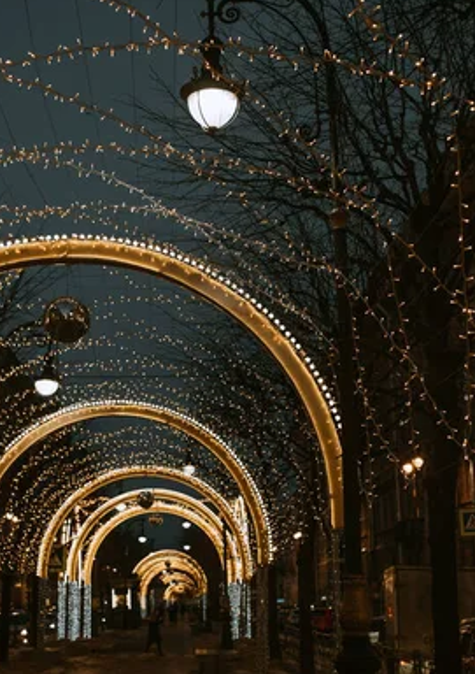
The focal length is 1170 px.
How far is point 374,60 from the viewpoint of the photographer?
40.7 feet

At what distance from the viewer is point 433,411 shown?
44.1 ft

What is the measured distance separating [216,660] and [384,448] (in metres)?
14.0

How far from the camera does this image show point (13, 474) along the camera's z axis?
122ft

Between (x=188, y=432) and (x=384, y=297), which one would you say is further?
(x=188, y=432)

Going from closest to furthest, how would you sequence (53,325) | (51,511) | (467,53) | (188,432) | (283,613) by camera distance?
(467,53) → (53,325) → (188,432) → (51,511) → (283,613)

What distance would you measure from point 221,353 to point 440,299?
1538 cm

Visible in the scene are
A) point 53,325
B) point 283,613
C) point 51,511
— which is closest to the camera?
point 53,325

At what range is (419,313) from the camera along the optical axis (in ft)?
46.8

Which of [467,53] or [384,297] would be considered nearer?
[467,53]

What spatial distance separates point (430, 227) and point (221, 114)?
4296 millimetres

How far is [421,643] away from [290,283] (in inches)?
391

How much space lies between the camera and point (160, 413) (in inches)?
962

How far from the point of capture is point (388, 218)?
14.2 metres

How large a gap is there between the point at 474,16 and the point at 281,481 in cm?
2256

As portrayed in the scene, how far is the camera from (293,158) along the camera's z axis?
1456 cm

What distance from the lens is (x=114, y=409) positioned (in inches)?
987

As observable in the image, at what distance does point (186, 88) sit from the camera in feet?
31.1

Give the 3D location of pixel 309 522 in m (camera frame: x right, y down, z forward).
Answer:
(1.57, 4.05, 25.66)

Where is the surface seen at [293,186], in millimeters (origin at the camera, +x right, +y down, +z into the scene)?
(700, -1875, 14668)

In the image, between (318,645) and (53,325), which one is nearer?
(53,325)

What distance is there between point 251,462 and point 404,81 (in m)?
25.9

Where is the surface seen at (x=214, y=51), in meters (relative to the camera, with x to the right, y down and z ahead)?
(-0.19, -2.42, 9.92)
